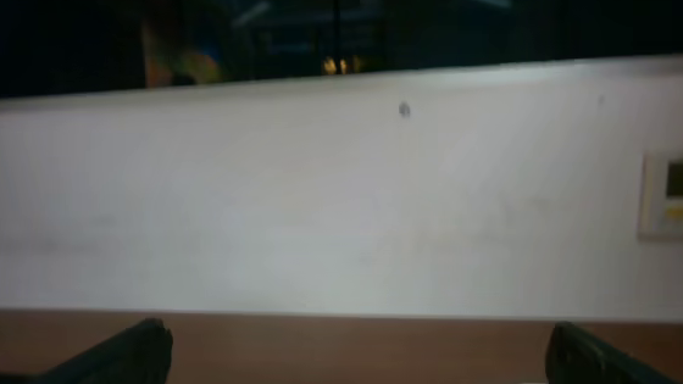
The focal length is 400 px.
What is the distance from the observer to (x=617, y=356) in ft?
0.232

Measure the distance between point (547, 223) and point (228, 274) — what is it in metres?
0.528

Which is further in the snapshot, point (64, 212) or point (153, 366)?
point (64, 212)

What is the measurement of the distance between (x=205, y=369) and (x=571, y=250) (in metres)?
0.555

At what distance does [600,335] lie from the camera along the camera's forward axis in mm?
547

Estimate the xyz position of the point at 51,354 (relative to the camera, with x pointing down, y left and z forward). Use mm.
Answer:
(233, 416, 577)

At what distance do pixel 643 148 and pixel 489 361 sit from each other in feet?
1.233

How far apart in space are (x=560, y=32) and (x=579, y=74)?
0.068m

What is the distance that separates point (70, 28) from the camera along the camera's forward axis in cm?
68.2

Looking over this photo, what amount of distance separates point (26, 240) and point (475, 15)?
869 mm

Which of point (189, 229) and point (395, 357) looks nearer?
point (395, 357)

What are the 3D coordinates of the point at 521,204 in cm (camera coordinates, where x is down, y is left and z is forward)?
(1.9, -27.4, 59.2)

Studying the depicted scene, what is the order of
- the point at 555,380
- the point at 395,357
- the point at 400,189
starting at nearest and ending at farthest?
the point at 555,380
the point at 395,357
the point at 400,189

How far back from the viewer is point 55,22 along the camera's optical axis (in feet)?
2.244

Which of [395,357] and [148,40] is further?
[148,40]

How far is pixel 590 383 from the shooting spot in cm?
7.5

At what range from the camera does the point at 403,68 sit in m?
0.601

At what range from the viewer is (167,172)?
67.6 centimetres

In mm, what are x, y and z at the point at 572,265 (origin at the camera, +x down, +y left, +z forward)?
(114, -358, 596)

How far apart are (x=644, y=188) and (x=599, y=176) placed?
0.066m

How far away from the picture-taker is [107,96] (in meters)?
0.671

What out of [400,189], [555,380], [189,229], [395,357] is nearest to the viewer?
[555,380]

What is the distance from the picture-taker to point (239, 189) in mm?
660
